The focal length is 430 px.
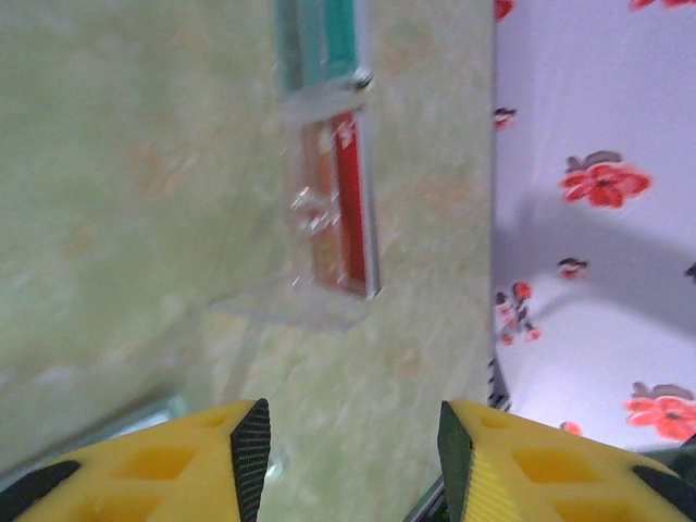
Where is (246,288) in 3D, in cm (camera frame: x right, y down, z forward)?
(-6.3, 1.7, 26.3)

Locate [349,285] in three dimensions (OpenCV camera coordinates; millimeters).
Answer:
(1, 12, 207)

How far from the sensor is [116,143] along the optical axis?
19.7 cm

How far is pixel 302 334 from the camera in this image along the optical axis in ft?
1.007

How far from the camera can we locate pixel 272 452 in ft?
0.944

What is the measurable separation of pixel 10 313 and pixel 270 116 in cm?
17.6

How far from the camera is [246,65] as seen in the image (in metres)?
0.255

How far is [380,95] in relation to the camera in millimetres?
375

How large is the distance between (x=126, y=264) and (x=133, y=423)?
0.258 ft

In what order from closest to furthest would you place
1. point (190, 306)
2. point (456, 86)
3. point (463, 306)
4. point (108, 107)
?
1. point (108, 107)
2. point (190, 306)
3. point (456, 86)
4. point (463, 306)

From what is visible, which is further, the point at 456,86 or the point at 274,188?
the point at 456,86

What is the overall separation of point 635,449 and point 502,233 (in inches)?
15.48

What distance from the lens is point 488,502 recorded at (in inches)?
2.79

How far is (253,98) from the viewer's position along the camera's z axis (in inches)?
10.29

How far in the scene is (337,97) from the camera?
193 millimetres

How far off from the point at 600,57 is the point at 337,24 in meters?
0.611

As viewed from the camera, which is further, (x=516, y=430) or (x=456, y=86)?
(x=456, y=86)

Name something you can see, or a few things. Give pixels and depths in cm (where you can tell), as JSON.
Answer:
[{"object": "red card", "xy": [350, 201], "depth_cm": 20.0}, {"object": "clear plastic stand", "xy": [327, 299]}]
